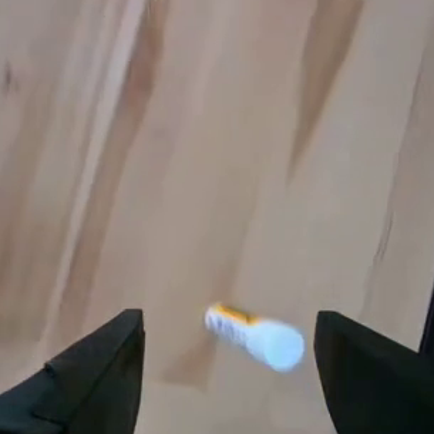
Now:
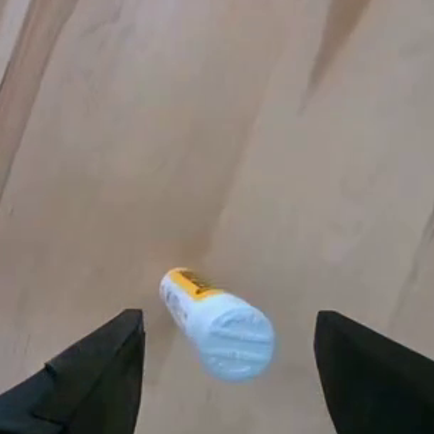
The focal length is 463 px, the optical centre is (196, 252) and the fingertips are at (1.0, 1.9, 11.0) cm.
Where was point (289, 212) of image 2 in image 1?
[283, 257]
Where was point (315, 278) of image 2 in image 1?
[303, 300]
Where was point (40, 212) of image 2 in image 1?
[121, 275]
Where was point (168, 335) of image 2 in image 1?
[212, 350]
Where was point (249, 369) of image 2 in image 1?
[286, 365]
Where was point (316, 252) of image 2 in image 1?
[301, 284]
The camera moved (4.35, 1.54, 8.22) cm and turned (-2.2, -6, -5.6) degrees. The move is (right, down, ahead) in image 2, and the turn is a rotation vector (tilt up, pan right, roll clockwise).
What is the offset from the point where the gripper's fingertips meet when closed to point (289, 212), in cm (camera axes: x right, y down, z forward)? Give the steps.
In image 1: (283, 257)
Lens distortion: small
Corrected for the turn = (283, 257) rotated by (2.2, 6, 5.6) degrees = (334, 250)
Shift in x = 334 - 289 = 45 px
Pixels from centre = 334 - 196 = 138 px
Depth = (focal length × move right - pixels from centre × move ahead) / shift = (463 × 4.35 - 138 × 8.22) / 45 = (2014.05 - 1134.36) / 45 = 879.69 / 45 = 19.5 cm
Right of the camera = (x - centre x) × depth / focal length = (289 - 196) × 19.5 / 463 = 3.9 cm
Down from the camera = (y - centre y) × depth / focal length = (212 - 252) × 19.5 / 463 = -1.7 cm
Offset = (right, down, depth) - fingertips = (3.9, -1.7, 19.5) - (1.0, 1.9, 11.0) = (2.9, -3.6, 8.5) cm
Is that point where the fingertips would close? no
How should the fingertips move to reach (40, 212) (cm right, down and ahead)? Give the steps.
In image 1: (121, 275)
Lens distortion: small
Corrected for the turn = (121, 275) rotated by (2.2, 6, 5.6) degrees = (169, 252)
Shift in x = 169 - 40 = 129 px
Pixels from centre = 169 - 196 = -27 px
Depth = (focal length × move right - pixels from centre × move ahead) / shift = (463 × 4.35 - (-27) × 8.22) / 129 = (2014.05 - (-221.94)) / 129 = 2235.99 / 129 = 17.3 cm
Right of the camera = (x - centre x) × depth / focal length = (40 - 196) × 17.3 / 463 = -5.8 cm
Down from the camera = (y - centre y) × depth / focal length = (212 - 252) × 17.3 / 463 = -1.5 cm
Offset = (right, down, depth) - fingertips = (-5.8, -1.5, 17.3) - (1.0, 1.9, 11.0) = (-6.8, -3.4, 6.3) cm
Is that point where the fingertips would close? no
